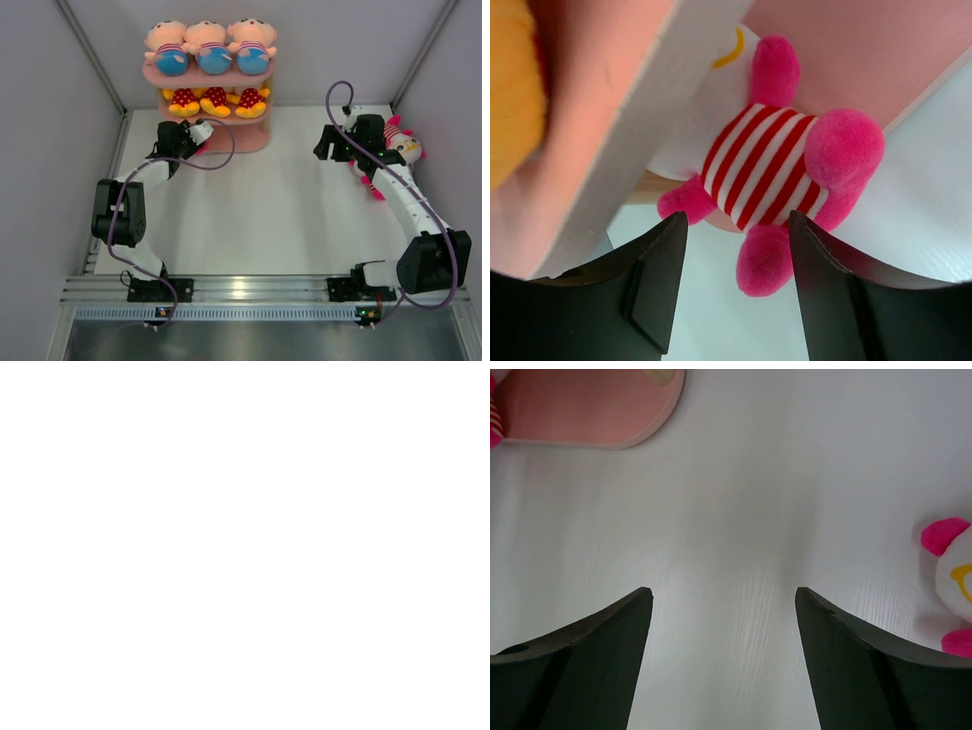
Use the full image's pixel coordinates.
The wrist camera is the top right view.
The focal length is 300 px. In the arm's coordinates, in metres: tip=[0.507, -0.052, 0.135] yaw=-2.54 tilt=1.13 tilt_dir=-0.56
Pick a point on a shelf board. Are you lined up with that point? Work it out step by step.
Shelf board: pixel (634, 127)
Where the gripper would land, going straight down: (736, 218)
Offset right in the picture ≈ 0.038 m (measured in the arm's xy plane; from this camera angle, the point appears left of the landing spot)
Offset up in the picture ≈ 0.021 m
Picture right, in the arm's axes = (cos(yaw), sin(yaw)) = (cos(-2.54), sin(-2.54)) = (-0.824, -0.566)
Picture up, in the arm's axes = (-sin(yaw), cos(yaw)) = (0.566, -0.824)
Move = offset right × picture right + offset up × picture up = 0.038 × (-0.824, -0.566) + 0.021 × (0.566, -0.824) = (-0.019, -0.039) m
New position = tip + move = (0.507, -0.052) + (-0.019, -0.039) = (0.488, -0.091) m
Distance to move = √((-0.019)² + (-0.039)²) = 0.043 m
Lined up (within 0.02 m)? 0.043 ≥ 0.02, so no
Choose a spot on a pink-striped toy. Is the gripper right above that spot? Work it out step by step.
Pink-striped toy: pixel (766, 164)
Where the gripper would land, going straight down: (736, 218)
Offset right in the picture ≈ 0.007 m
Offset up in the picture ≈ 0.028 m
Picture right, in the arm's axes = (cos(yaw), sin(yaw)) = (cos(-2.54), sin(-2.54)) = (-0.824, -0.566)
Picture up, in the arm's axes = (-sin(yaw), cos(yaw)) = (0.566, -0.824)
Move = offset right × picture right + offset up × picture up = 0.007 × (-0.824, -0.566) + 0.028 × (0.566, -0.824) = (0.010, -0.027) m
New position = tip + move = (0.507, -0.052) + (0.010, -0.027) = (0.517, -0.079) m
Distance to move = √(0.010² + (-0.027)²) = 0.029 m
Lined up (within 0.02 m)? 0.029 ≥ 0.02, so no
